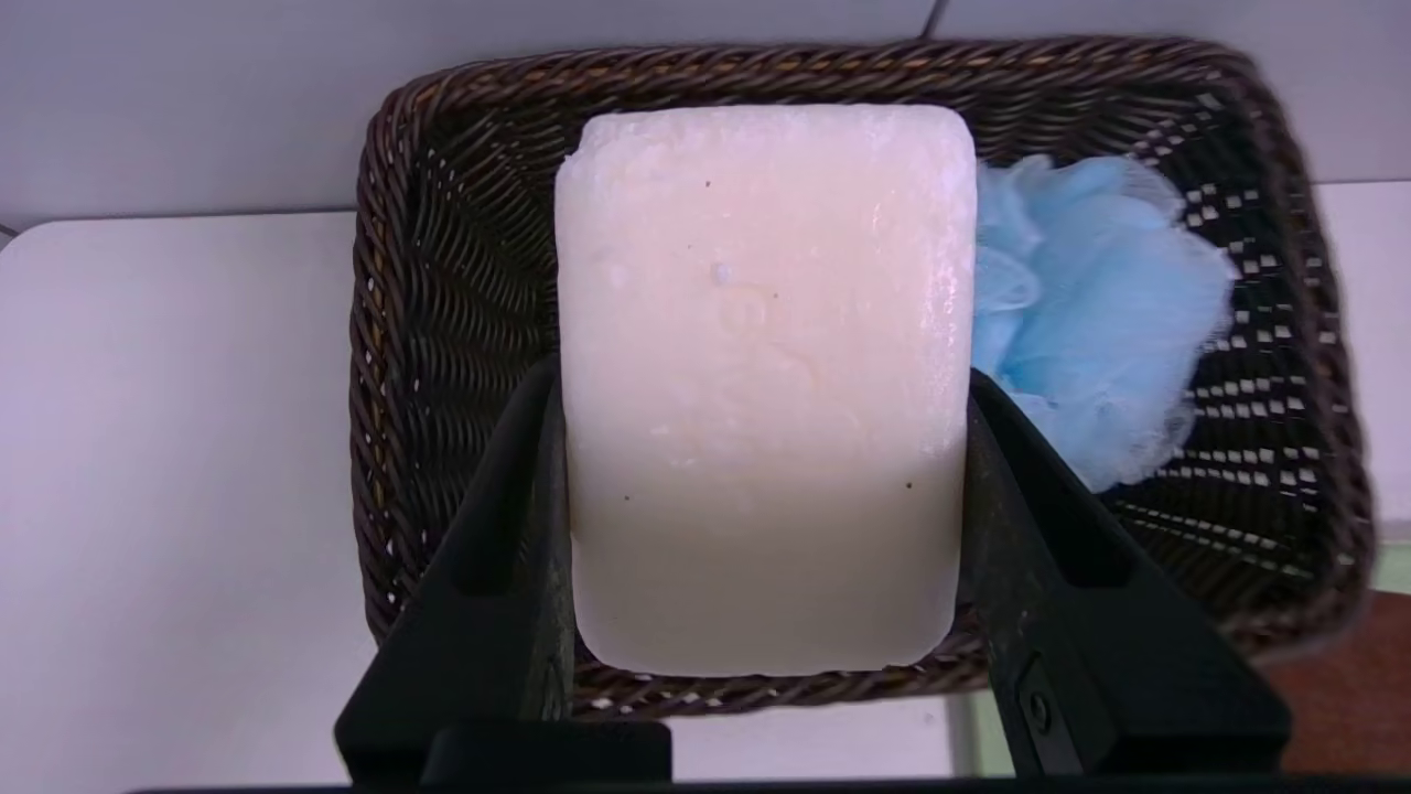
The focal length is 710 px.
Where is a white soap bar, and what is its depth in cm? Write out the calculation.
Location: (766, 224)
Opposite edges: (765, 107), (765, 673)
Apparent span = 673 - 107 = 566 px
Real span ~ 8.9 cm
Depth = focal length * real span / apparent span = 710 * 8.9 / 566 = 11.2 cm
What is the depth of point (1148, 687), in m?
0.070
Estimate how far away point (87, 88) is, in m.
0.246
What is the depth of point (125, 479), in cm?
31.1
